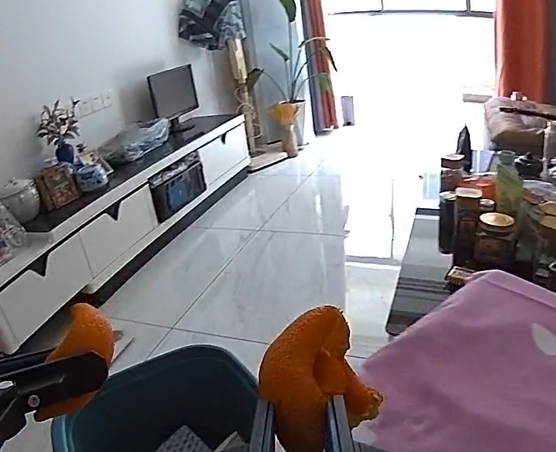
Query: What's the distance from my viewpoint to point (1, 148)?
Result: 176 centimeters.
Query: Which is further into the scene, point (427, 151) or point (482, 261)?
Result: Point (427, 151).
Query: Estimate the camera's range to point (63, 167).
Result: 189 centimeters.
Query: Do you think point (375, 358) or point (470, 68) is closer to the camera?
Result: Point (375, 358).
